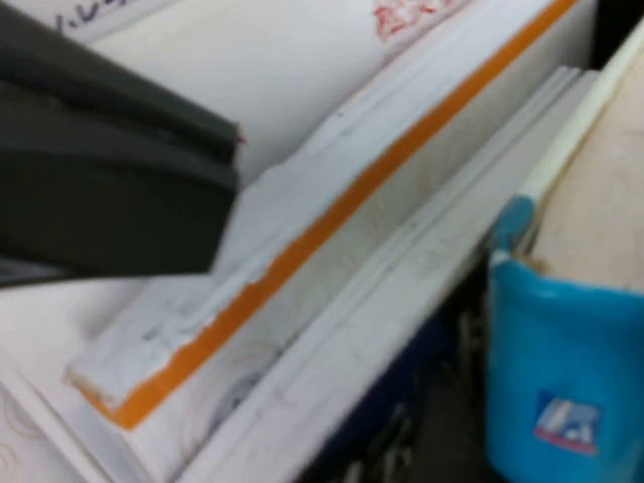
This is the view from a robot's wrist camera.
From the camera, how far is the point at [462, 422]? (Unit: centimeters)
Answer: 9.2 cm
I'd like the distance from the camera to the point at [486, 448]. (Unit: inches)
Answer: 3.3 in
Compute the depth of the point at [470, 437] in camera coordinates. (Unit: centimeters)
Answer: 8.8 cm
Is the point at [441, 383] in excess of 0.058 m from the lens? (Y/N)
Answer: Y
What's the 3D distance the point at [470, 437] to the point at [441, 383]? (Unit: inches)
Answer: 0.7 in
